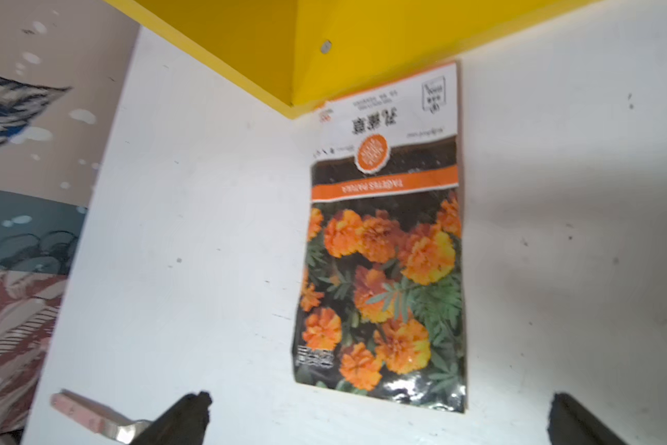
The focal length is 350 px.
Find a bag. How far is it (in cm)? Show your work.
Pixel: (379, 311)
Edges: (372, 89), (379, 398)
Size in the image = sqrt((379 - 372)^2 + (398 - 89)^2) = 309 px
Actual size: about 17.1 cm
Depth = focal length * actual size / size in the image = 350 * 17.1 / 309 = 19.4 cm
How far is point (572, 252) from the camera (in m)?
0.15
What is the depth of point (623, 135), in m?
0.15
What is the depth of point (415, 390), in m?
0.17
